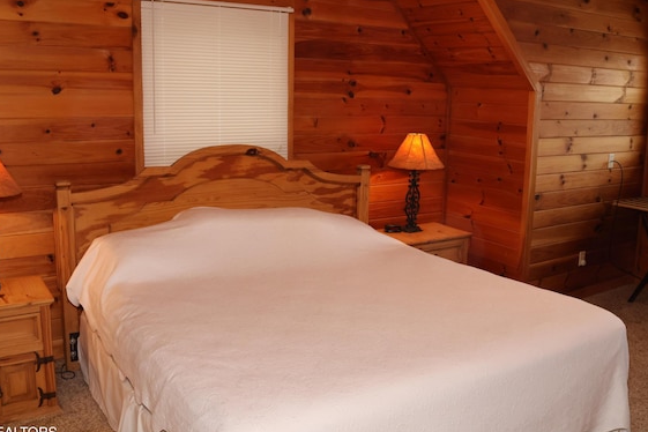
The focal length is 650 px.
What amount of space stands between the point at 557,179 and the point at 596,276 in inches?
37.1

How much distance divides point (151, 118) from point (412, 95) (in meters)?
1.77

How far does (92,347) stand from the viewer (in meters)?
2.88

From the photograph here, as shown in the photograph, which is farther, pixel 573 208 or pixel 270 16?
pixel 573 208

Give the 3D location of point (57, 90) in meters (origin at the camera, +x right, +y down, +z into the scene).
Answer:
(-1.27, -0.60, 3.09)

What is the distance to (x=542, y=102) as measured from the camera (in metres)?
3.95

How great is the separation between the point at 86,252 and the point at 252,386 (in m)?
1.55

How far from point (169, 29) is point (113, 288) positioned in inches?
55.3

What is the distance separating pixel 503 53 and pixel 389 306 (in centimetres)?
199

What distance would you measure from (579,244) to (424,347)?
9.04ft

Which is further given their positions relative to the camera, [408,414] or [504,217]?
[504,217]

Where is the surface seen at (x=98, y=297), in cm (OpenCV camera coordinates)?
(-94, 34, 272)

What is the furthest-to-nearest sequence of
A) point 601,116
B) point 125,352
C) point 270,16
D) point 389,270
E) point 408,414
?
point 601,116 → point 270,16 → point 389,270 → point 125,352 → point 408,414

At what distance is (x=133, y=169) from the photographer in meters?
3.34

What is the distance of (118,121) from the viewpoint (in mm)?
3269

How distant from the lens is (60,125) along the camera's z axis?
10.2ft

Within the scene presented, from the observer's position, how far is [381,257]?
3230 mm

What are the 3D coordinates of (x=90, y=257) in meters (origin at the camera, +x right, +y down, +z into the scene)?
(-1.06, 0.19, 2.96)

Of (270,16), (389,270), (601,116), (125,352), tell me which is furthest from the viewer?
(601,116)

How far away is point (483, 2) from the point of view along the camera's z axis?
352cm

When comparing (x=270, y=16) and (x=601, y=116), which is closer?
(x=270, y=16)

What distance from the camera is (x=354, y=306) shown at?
8.28 ft

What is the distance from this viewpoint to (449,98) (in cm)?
446
